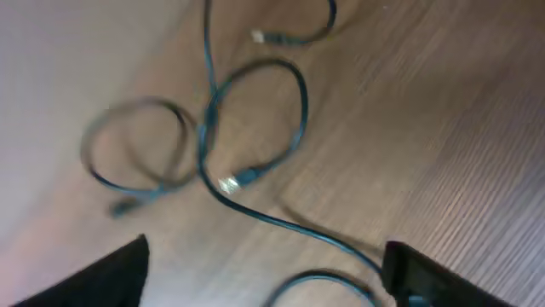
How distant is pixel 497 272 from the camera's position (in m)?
0.187

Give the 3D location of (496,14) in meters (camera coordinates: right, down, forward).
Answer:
(0.196, -0.119, 0.236)

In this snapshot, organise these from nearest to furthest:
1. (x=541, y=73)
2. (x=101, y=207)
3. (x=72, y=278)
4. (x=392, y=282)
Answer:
(x=72, y=278) → (x=392, y=282) → (x=541, y=73) → (x=101, y=207)

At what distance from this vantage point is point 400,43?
0.257 m

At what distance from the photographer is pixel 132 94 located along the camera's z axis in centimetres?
35.4

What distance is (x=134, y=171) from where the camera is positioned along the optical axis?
0.316m

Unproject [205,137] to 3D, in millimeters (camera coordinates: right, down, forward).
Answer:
(-69, -16, 298)

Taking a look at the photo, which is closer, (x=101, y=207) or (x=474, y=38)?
(x=474, y=38)

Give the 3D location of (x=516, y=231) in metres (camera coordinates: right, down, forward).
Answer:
(0.171, 0.055, 0.190)

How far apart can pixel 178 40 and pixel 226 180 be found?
20.4 cm

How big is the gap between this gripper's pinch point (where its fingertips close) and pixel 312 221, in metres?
0.149

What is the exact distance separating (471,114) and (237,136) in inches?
8.15

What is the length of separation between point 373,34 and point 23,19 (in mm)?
327

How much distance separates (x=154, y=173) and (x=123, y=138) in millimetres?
71

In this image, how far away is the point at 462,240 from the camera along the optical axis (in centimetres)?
19.8

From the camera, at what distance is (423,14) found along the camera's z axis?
25.8 centimetres

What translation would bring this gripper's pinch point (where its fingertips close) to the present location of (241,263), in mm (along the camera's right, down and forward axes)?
(-25, 65, 152)

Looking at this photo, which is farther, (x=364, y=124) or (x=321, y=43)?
(x=321, y=43)

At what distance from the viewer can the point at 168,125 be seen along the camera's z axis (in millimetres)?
320

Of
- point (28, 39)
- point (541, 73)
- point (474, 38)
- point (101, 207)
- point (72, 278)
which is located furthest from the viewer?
point (101, 207)

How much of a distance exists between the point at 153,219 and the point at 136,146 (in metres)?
0.093

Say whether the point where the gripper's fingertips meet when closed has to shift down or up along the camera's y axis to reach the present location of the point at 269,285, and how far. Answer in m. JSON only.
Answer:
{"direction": "down", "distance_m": 0.077}

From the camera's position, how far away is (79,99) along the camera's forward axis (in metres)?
0.323

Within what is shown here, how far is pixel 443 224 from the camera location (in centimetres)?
20.5

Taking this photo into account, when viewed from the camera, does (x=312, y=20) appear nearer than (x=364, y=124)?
No

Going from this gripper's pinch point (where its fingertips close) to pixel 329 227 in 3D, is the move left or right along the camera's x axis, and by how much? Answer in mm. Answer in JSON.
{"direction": "right", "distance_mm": 50}

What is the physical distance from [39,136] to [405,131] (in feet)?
1.262
